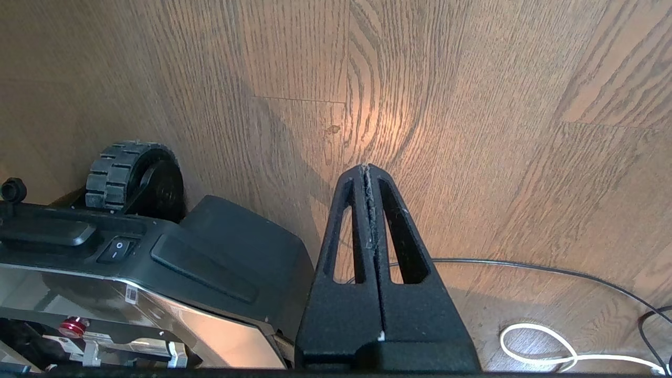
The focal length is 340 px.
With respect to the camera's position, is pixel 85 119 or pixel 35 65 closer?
pixel 35 65

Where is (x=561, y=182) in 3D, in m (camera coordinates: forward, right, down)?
(0.446, 0.299, -0.012)

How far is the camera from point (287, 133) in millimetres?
459

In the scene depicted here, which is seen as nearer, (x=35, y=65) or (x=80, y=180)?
(x=35, y=65)

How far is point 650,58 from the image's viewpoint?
13.48 inches

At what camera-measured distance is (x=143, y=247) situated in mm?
326

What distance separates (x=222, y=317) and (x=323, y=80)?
28.6cm

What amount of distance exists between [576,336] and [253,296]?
668 mm

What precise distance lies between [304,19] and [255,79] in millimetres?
96

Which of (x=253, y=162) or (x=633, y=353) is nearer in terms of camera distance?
(x=253, y=162)

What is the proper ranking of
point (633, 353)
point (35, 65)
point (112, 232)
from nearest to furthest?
point (112, 232)
point (35, 65)
point (633, 353)

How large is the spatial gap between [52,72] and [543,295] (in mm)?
841

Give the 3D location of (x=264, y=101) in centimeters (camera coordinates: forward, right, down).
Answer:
(43.4, -9.3, -11.5)

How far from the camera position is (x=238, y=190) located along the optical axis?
540 mm

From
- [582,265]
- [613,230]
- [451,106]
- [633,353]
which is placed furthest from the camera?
[633,353]

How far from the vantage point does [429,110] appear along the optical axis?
16.09 inches

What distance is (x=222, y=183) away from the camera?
53.5 centimetres

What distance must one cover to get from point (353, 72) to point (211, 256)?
0.854 ft

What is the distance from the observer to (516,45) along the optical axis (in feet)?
1.146

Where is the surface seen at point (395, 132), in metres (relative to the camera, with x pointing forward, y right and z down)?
(0.434, 0.075, -0.075)

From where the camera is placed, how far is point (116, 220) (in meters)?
0.350

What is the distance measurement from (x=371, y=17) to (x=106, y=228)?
0.351 m

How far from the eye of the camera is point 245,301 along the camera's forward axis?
35.9 centimetres
